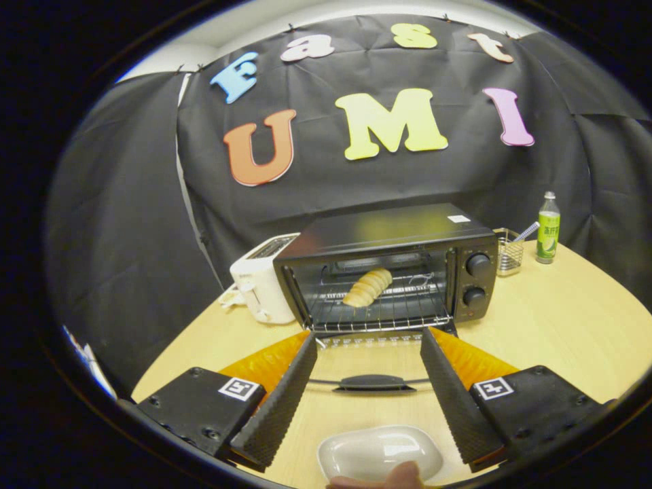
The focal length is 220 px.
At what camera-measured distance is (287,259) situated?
313 millimetres

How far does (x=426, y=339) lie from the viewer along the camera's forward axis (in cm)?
12.1

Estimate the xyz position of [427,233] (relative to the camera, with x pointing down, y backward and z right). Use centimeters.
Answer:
(-1.8, -27.4, 13.4)

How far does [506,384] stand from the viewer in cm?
4.6

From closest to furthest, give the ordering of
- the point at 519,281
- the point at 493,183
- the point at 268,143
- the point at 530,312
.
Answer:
the point at 530,312 → the point at 519,281 → the point at 493,183 → the point at 268,143

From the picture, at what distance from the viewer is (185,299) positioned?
76.5 cm

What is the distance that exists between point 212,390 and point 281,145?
79.8 centimetres

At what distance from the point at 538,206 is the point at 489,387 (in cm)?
88.1

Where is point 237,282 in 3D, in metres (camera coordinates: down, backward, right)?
(0.082, -0.412, -0.179)

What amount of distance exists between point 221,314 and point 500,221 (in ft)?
3.070

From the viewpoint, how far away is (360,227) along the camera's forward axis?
0.365m

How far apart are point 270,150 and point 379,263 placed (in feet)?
1.919

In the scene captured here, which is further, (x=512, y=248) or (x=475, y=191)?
(x=475, y=191)

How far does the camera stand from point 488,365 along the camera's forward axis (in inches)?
2.82

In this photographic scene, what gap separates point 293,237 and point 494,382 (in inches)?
20.99

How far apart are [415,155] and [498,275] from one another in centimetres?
47.8

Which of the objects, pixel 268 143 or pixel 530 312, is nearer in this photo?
pixel 530 312

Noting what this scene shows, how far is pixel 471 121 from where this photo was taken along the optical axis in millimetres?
519

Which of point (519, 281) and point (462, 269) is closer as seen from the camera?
point (462, 269)

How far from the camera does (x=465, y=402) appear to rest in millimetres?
50

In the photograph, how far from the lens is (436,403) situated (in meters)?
0.177

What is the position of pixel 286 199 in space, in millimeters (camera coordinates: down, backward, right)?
(-175, -737, -137)

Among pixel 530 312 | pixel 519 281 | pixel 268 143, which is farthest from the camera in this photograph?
pixel 268 143
